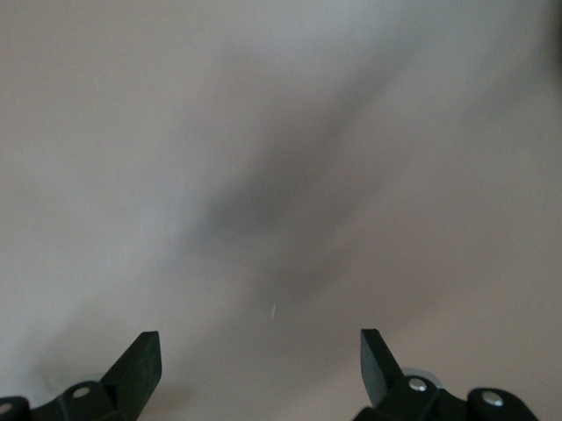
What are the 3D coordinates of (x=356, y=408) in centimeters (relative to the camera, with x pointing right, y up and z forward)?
(8.2, -21.8, 37.3)

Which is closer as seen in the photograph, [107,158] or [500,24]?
[500,24]

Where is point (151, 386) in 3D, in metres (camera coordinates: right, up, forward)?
(-0.054, -0.072, 0.139)

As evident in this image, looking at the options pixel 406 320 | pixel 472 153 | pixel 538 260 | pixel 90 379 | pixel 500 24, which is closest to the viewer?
pixel 500 24

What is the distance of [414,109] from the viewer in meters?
0.236

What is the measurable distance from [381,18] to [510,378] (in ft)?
1.142

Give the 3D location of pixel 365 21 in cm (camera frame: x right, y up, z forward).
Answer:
(5.3, 12.3, 21.8)

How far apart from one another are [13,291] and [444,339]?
0.444 metres

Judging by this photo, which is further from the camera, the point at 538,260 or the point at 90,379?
the point at 90,379

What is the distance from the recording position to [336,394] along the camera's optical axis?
1.209ft

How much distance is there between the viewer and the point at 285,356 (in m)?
0.353

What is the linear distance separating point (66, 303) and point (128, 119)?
0.222 meters

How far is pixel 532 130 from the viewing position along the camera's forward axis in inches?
9.15

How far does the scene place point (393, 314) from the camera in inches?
12.36

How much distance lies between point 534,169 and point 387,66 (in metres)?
0.131

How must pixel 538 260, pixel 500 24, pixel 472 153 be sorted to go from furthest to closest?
pixel 538 260 → pixel 472 153 → pixel 500 24

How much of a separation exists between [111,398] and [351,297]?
9.27 inches

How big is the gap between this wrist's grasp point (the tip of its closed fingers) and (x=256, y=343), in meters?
0.202

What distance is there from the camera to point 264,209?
284mm

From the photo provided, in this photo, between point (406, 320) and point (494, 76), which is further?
point (406, 320)

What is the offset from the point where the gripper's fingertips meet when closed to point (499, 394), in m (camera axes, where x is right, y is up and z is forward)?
(0.072, 0.008, -0.068)

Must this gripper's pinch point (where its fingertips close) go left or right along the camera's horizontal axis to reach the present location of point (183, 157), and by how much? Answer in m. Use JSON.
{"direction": "left", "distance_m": 0.069}

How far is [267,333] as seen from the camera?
34.2 centimetres

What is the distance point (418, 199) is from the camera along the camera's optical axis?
264 millimetres

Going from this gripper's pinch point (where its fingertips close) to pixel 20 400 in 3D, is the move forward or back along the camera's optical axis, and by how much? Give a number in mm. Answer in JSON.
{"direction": "back", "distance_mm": 65}

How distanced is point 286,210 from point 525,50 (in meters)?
0.194

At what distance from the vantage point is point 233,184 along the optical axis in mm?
278
